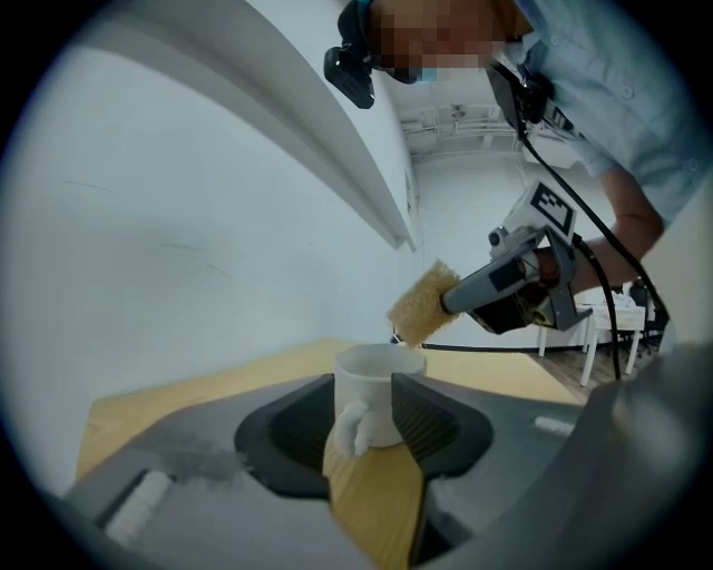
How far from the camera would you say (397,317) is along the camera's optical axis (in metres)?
0.154

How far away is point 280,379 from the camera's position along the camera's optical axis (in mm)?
310

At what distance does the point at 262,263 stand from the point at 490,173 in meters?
3.095

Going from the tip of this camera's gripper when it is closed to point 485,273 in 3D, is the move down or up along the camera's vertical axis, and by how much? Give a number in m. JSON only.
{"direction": "up", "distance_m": 0.067}

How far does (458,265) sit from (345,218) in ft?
6.016

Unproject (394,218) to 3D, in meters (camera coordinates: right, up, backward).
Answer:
(0.272, 0.547, -1.248)

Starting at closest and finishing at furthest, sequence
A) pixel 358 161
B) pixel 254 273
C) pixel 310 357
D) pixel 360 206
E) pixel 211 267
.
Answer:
pixel 211 267 → pixel 254 273 → pixel 310 357 → pixel 358 161 → pixel 360 206

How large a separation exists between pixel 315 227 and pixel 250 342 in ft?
1.415

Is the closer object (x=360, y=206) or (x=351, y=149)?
(x=351, y=149)

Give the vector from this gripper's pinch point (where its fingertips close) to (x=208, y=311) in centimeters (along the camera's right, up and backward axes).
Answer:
(-29.2, 1.0, -14.3)

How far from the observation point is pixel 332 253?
0.687 metres

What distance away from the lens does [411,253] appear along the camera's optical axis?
225.4cm

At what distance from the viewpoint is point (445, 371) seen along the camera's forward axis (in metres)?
0.321

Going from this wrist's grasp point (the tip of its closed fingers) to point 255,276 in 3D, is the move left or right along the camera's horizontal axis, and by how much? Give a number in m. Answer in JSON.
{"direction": "left", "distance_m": 0.253}

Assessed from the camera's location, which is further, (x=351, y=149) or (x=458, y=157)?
(x=458, y=157)

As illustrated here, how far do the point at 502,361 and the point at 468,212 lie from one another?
235.9cm

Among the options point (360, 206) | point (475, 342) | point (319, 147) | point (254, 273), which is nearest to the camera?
point (254, 273)

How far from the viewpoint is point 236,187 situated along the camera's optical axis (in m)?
0.294

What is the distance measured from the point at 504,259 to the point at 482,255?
7.725ft

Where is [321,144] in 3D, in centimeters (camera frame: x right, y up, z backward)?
(-14.5, 54.0, -50.7)

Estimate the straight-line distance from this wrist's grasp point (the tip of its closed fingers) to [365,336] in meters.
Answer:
0.966

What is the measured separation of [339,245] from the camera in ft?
2.434

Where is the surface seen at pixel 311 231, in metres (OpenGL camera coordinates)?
(-0.170, 0.201, -0.557)

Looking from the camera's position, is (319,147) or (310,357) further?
(319,147)

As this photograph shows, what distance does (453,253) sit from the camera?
2.048 m

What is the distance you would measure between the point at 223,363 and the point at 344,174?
83.9 centimetres

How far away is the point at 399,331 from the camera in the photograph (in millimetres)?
152
